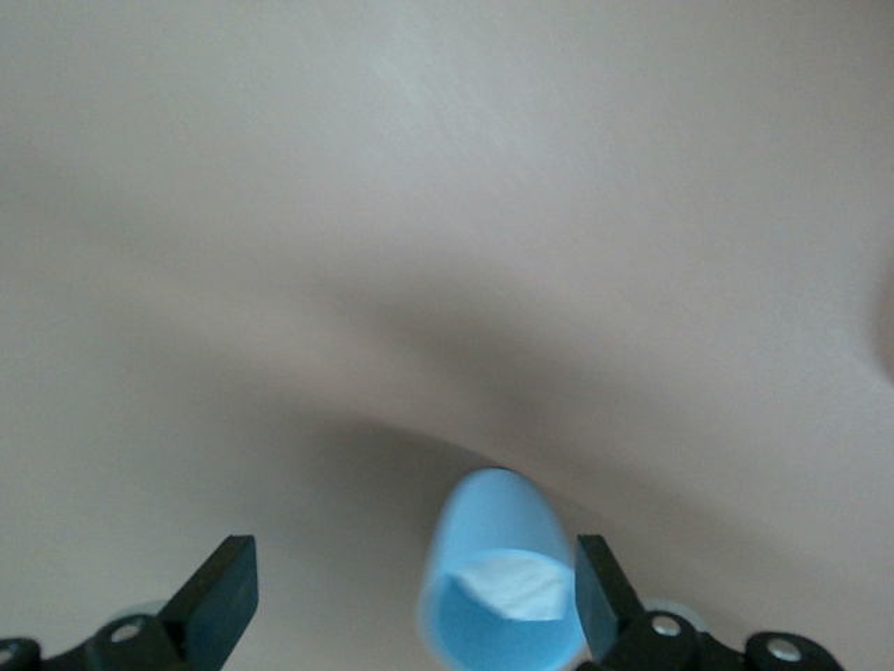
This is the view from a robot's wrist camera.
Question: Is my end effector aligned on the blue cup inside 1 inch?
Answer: no

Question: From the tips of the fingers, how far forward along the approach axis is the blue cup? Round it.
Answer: The remaining forward travel before the fingers are even with the blue cup is 4 inches.

